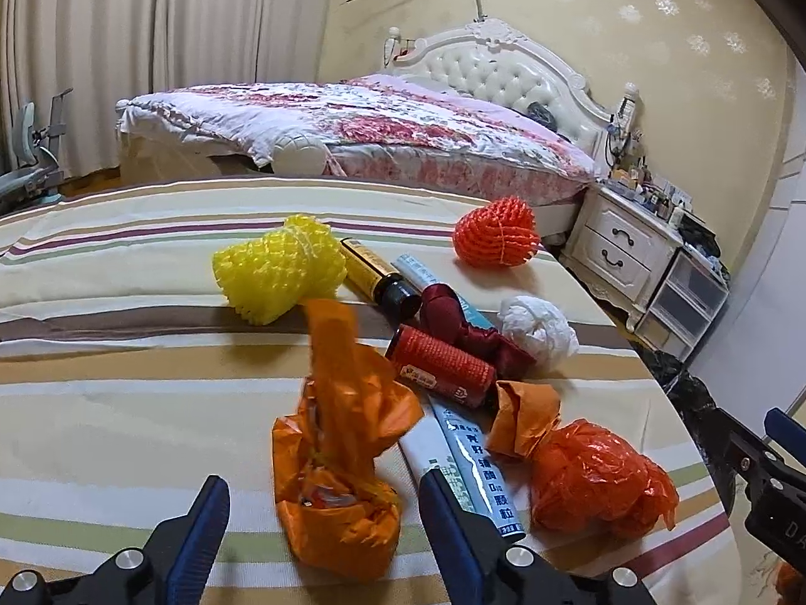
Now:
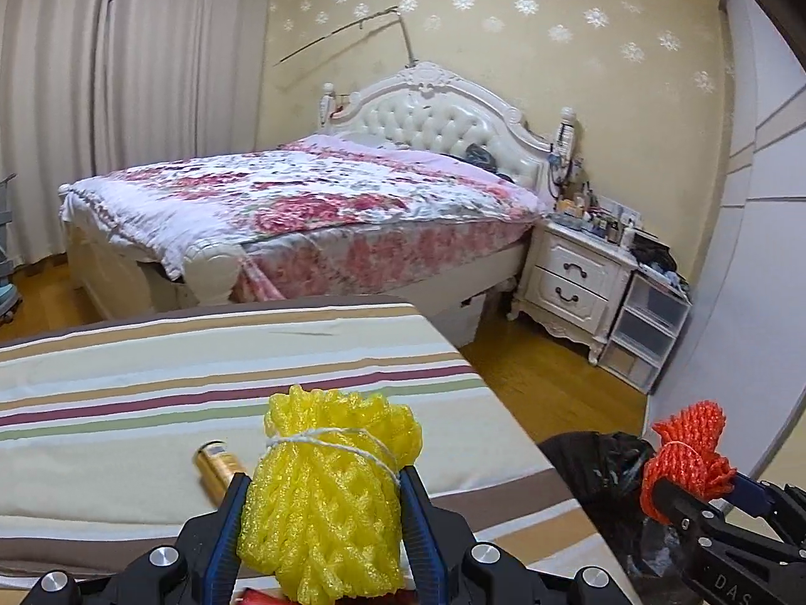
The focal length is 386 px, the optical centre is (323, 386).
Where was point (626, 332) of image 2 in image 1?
[665, 306]
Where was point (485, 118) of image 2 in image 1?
[549, 80]
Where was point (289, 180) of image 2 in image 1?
[361, 105]
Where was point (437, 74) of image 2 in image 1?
[505, 32]
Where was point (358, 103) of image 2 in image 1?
[423, 49]
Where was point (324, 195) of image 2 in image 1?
[398, 119]
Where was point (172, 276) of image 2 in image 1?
[259, 164]
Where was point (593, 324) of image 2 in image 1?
[634, 291]
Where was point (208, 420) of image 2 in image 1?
hidden
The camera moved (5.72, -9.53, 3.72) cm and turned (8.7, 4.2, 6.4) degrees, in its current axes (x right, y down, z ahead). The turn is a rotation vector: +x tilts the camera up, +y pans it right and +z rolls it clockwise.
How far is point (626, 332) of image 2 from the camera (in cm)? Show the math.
Match in image 1: (665, 306)
Lens distortion: too large to triangulate
Depth by eye ≈ 139.0 cm
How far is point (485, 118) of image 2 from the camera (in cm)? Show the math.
Match in image 1: (549, 80)
Lens distortion: too large to triangulate
Depth by eye ≈ 167.8 cm
